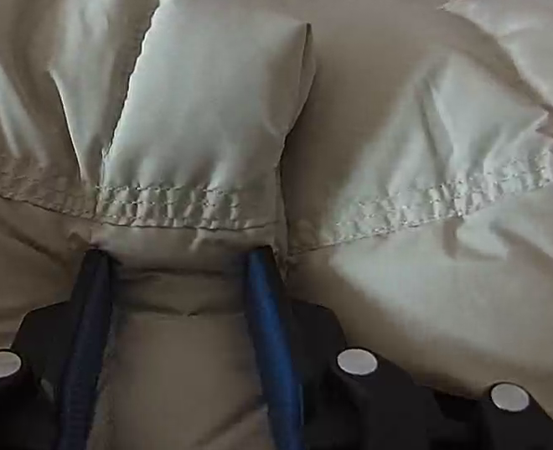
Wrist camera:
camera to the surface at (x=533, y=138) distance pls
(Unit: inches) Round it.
Approx. 4 in.
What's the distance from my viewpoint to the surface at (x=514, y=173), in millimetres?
Approx. 106 mm.
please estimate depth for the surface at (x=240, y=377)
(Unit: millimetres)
Approx. 103 mm.
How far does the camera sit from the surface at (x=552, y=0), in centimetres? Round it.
Approx. 14 cm.
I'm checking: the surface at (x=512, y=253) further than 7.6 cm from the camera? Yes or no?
Yes.
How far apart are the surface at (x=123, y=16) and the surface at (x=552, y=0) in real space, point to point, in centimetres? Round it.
Approx. 14 cm.
